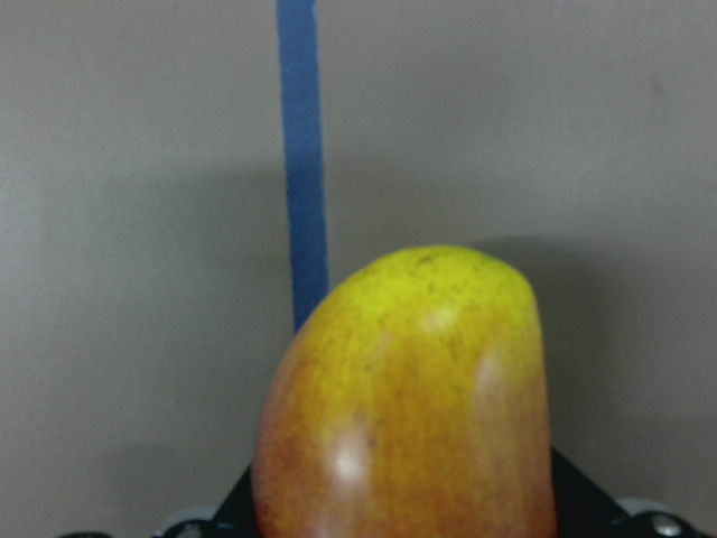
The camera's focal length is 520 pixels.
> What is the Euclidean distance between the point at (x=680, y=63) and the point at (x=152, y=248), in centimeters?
Just about 14.4 centimeters.
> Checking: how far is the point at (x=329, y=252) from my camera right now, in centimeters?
Estimated at 13.8 centimeters.
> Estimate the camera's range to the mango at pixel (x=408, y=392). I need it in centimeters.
Roughly 9.2 centimeters from the viewpoint.
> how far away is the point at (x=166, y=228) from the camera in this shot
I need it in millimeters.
It's roughly 137 millimeters from the lens.
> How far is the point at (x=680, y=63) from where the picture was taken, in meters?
About 0.131 meters.
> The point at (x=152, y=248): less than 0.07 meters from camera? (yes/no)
no
